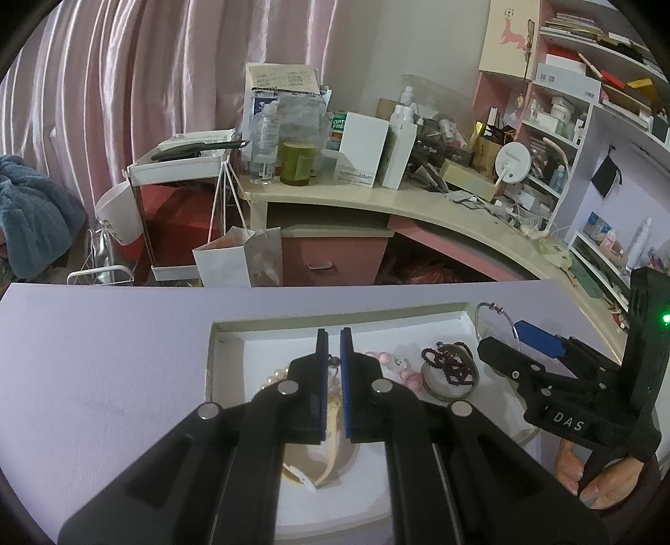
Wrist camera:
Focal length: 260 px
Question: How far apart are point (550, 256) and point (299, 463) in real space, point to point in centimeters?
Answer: 85.3 centimetres.

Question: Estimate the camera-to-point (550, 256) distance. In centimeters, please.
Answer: 59.4 centimetres.

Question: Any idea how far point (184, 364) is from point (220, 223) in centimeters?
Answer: 37.8 centimetres.

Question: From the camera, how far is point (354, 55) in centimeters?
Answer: 65.7 centimetres.

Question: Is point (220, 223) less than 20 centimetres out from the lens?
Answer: Nope.

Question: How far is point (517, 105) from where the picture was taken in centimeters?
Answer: 64.0 centimetres.

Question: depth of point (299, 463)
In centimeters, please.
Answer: 15.5 centimetres.

